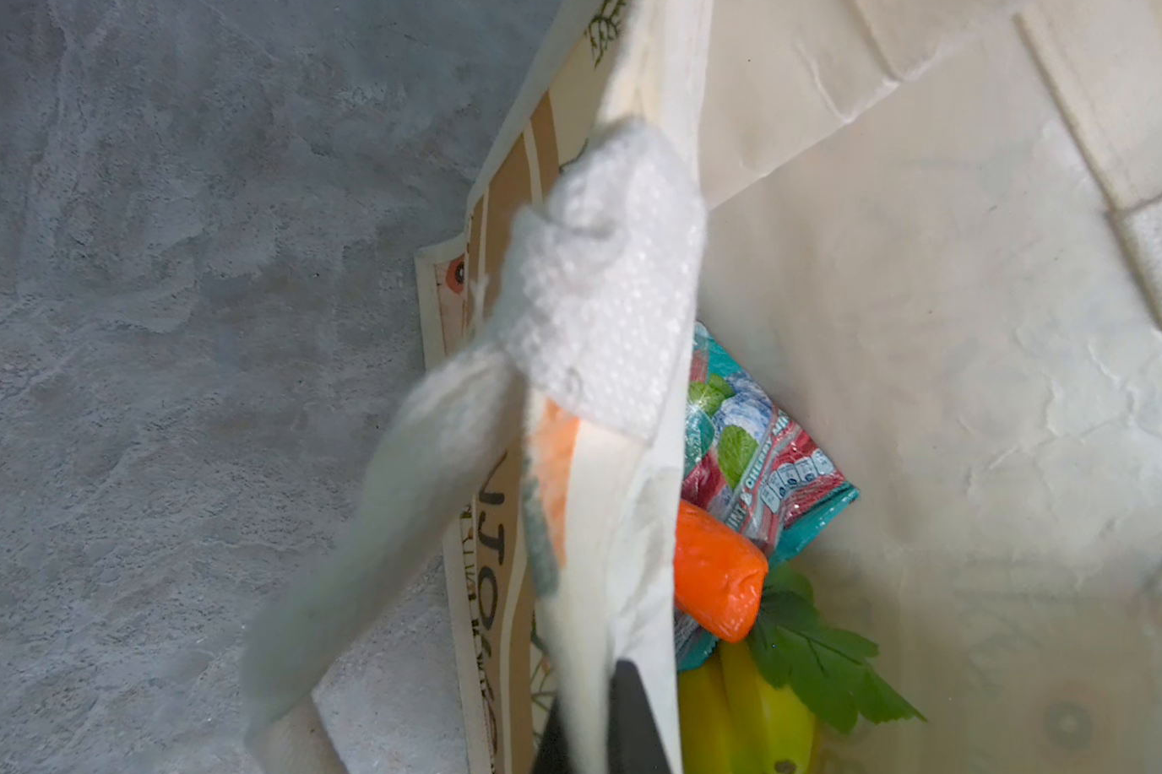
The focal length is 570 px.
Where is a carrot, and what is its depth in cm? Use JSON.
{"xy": [719, 581], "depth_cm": 23.0}
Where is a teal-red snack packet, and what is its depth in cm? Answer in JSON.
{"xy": [758, 454], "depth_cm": 26.5}
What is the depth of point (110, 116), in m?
0.303
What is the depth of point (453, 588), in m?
0.309
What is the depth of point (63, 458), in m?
0.262
